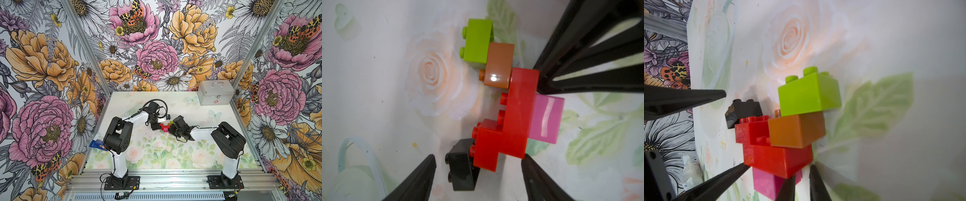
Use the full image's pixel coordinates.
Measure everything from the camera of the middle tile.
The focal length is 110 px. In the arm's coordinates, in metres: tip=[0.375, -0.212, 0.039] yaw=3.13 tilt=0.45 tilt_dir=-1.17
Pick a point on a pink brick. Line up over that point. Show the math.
Pink brick: pixel (545, 118)
Spot straight below the gripper: (480, 159)
Offset right in the image ≈ 0.052 m
Offset up in the image ≈ 0.036 m
Image right, in the arm's axes = (cos(yaw), sin(yaw)) = (cos(3.13), sin(3.13)) = (-1.000, 0.012)
Image up, in the arm's axes = (-sin(yaw), cos(yaw)) = (-0.012, -1.000)
Move = offset right * image right + offset up * image up = 0.052 * (-1.000, 0.012) + 0.036 * (-0.012, -1.000) = (-0.052, -0.035) m
New position = tip + move = (0.375, -0.212) + (-0.052, -0.035) = (0.323, -0.247) m
Length of the move = sqrt((-0.052)^2 + (-0.035)^2) = 0.063 m
Lined up before the move (within 0.02 m)? 0.063 >= 0.02, so no
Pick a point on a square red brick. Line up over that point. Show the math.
Square red brick: pixel (487, 147)
Spot straight below the gripper: (480, 159)
Offset right in the image ≈ 0.006 m
Offset up in the image ≈ 0.010 m
Image right, in the arm's axes = (cos(yaw), sin(yaw)) = (cos(3.13), sin(3.13)) = (-1.000, 0.012)
Image up, in the arm's axes = (-sin(yaw), cos(yaw)) = (-0.012, -1.000)
Move = offset right * image right + offset up * image up = 0.006 * (-1.000, 0.012) + 0.010 * (-0.012, -1.000) = (-0.006, -0.010) m
New position = tip + move = (0.375, -0.212) + (-0.006, -0.010) = (0.369, -0.222) m
Length of the move = sqrt((-0.006)^2 + (-0.010)^2) = 0.012 m
Lined up before the move (within 0.02 m)? 0.012 < 0.02, so yes
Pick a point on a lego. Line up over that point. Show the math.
Lego: pixel (519, 113)
Spot straight below the gripper: (480, 159)
Offset right in the image ≈ 0.031 m
Offset up in the image ≈ 0.038 m
Image right, in the arm's axes = (cos(yaw), sin(yaw)) = (cos(3.13), sin(3.13)) = (-1.000, 0.012)
Image up, in the arm's axes = (-sin(yaw), cos(yaw)) = (-0.012, -1.000)
Move = offset right * image right + offset up * image up = 0.031 * (-1.000, 0.012) + 0.038 * (-0.012, -1.000) = (-0.031, -0.038) m
New position = tip + move = (0.375, -0.212) + (-0.031, -0.038) = (0.344, -0.250) m
Length of the move = sqrt((-0.031)^2 + (-0.038)^2) = 0.049 m
Lined up before the move (within 0.02 m)? 0.049 >= 0.02, so no
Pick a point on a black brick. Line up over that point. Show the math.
Black brick: pixel (461, 170)
Spot straight below the gripper: (480, 159)
Offset right in the image ≈ -0.018 m
Offset up in the image ≈ -0.013 m
Image right, in the arm's axes = (cos(yaw), sin(yaw)) = (cos(3.13), sin(3.13)) = (-1.000, 0.012)
Image up, in the arm's axes = (-sin(yaw), cos(yaw)) = (-0.012, -1.000)
Move = offset right * image right + offset up * image up = -0.018 * (-1.000, 0.012) + (-0.013) * (-0.012, -1.000) = (0.018, 0.013) m
New position = tip + move = (0.375, -0.212) + (0.018, 0.013) = (0.393, -0.199) m
Length of the move = sqrt(0.018^2 + 0.013^2) = 0.022 m
Lined up before the move (within 0.02 m)? 0.022 >= 0.02, so no
